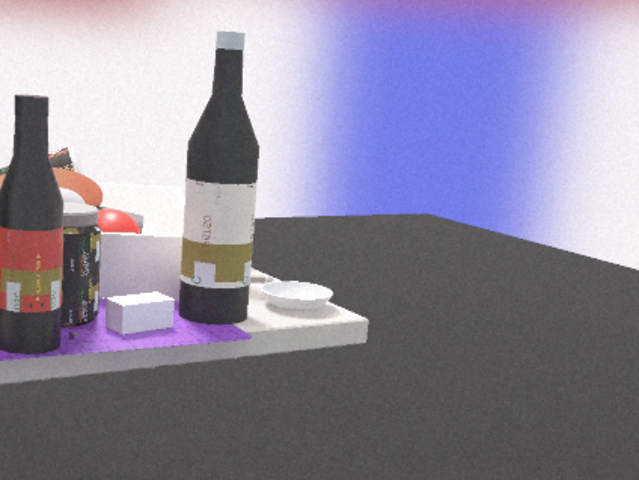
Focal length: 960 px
Q1. Does point (190, 444) lie farther from the camera than point (59, 159)? Write 1 for yes and 0 for no.
A1. 1

Q2. Give me the range from the camera to point (140, 219). In meters, please.
A2. 1.236

Q3. Judge whether the block at (139, 313) lies more than 2 metres away from the camera. Write 1 for yes and 0 for no.
A3. 0

Q4. Tell me the distance between the bowl at (296, 292) and the bottle at (29, 239). In meters, please.
A4. 0.389

Q5. what depth is point (91, 190) at
In meters, please.
A5. 1.207

Q6. Can you tell how far the bottle at (29, 239) is from the camera in meters?
A6. 0.838

